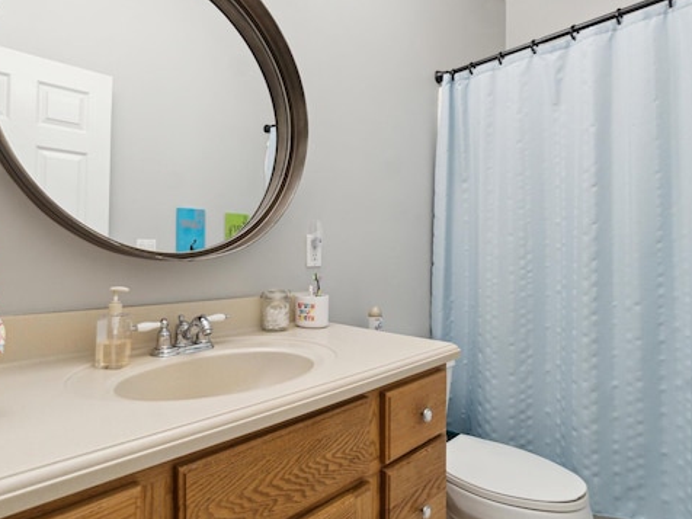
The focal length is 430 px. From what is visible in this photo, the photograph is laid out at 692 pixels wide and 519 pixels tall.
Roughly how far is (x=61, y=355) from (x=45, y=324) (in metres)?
0.07

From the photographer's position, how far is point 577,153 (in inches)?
61.4

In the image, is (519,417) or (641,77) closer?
(641,77)

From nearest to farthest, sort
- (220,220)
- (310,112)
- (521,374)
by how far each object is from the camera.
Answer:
(220,220), (310,112), (521,374)

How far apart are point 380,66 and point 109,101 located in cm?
100

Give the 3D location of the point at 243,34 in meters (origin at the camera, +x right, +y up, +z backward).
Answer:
(-0.30, 0.65, -1.20)

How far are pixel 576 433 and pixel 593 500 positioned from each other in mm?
222

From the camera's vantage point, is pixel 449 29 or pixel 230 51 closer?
pixel 230 51

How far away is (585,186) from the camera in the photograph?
154 cm

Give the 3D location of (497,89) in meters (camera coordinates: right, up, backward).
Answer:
(0.61, 0.69, -1.75)

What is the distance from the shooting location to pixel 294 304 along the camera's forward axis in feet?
4.24

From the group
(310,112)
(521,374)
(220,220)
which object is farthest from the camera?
(521,374)

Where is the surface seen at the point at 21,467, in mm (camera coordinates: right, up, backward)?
(-341, -217, -440)

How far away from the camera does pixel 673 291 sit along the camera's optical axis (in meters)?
1.39

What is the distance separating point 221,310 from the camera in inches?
44.4

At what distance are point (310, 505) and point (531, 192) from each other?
1.40m

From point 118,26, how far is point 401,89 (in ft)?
3.50

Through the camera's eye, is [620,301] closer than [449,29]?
Yes

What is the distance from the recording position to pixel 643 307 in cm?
143

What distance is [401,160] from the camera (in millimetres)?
1719

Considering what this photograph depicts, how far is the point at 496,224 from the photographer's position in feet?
5.71

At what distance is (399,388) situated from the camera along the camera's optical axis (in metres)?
0.90

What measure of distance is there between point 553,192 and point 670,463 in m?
0.95
